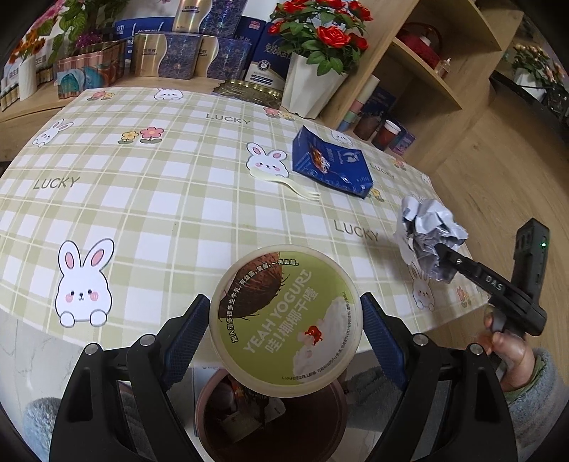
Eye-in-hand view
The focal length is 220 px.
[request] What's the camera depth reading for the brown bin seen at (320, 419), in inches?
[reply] 12.7 in
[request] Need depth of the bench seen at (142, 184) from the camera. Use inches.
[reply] 9.1 in
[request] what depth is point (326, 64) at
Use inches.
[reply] 15.5 in
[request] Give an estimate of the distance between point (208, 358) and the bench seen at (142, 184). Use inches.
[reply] 8.5 in
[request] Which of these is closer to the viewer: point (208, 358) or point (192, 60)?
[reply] point (208, 358)
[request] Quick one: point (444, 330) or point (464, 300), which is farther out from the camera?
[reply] point (444, 330)
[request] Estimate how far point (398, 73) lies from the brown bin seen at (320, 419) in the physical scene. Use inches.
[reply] 49.4 in
